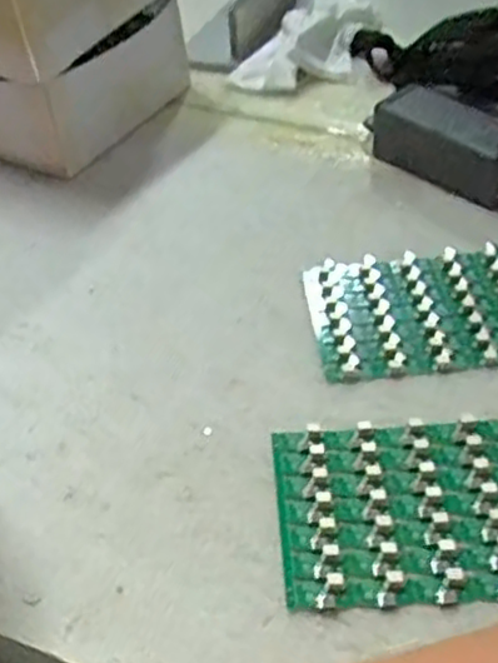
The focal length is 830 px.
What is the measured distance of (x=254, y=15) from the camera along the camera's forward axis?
823mm

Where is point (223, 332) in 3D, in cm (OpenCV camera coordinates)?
(-1.8, 0.1, 57.8)

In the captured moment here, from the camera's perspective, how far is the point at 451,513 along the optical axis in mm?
457

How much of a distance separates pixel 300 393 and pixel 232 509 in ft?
0.326

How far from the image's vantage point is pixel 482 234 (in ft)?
2.116

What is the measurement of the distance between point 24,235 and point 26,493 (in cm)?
26.1

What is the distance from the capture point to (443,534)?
17.66 inches

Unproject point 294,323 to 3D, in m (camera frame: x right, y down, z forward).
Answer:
(0.031, -0.005, 0.576)

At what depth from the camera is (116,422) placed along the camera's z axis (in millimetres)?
521

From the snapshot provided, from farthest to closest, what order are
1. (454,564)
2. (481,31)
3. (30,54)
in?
1. (481,31)
2. (30,54)
3. (454,564)

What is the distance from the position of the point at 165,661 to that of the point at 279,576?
0.238ft

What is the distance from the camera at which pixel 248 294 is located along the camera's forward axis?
605 mm

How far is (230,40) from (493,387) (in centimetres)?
48.4

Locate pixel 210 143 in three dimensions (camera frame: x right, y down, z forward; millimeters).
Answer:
(-35, -171, 759)

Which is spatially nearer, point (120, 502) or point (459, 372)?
point (120, 502)

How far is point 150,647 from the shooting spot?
40.9cm

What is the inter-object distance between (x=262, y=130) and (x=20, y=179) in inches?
8.79

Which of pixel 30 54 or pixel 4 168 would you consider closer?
pixel 30 54

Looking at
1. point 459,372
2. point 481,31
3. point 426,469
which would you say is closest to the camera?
point 426,469

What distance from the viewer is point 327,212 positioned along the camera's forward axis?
68.5 cm

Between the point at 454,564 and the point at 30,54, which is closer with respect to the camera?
the point at 454,564

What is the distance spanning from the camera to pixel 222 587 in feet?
1.421

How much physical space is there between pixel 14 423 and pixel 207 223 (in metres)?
0.243
